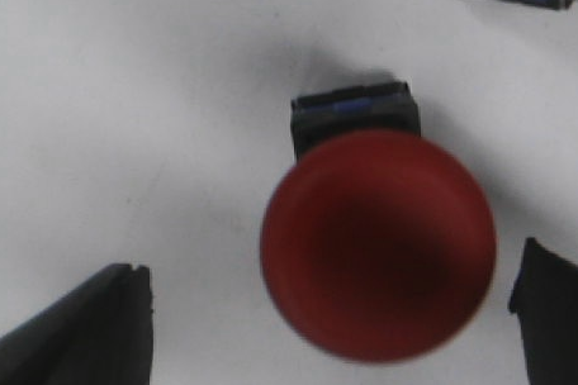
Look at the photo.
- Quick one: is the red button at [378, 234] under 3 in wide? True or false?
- true
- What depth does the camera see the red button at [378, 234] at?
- 10.0 cm
